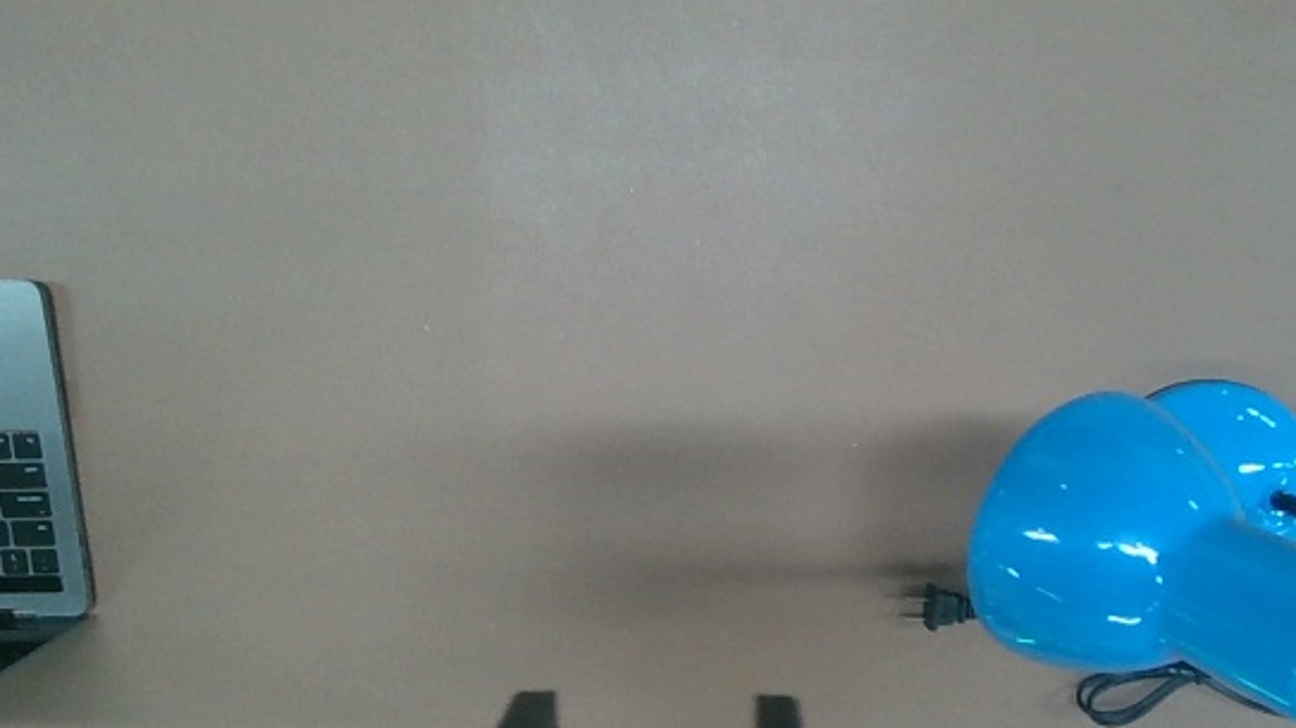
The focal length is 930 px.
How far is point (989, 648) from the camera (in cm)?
58.9
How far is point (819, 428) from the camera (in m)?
0.566
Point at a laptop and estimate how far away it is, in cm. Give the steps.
Pixel: (25, 590)
Endpoints: (22, 280), (22, 657)
Size in pixels = 657 - 280 = 377 px
Real size ~ 23.2 cm
Depth = focal length * real size / size in pixels = 930 * 23.2 / 377 = 57.2 cm
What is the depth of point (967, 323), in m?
0.555
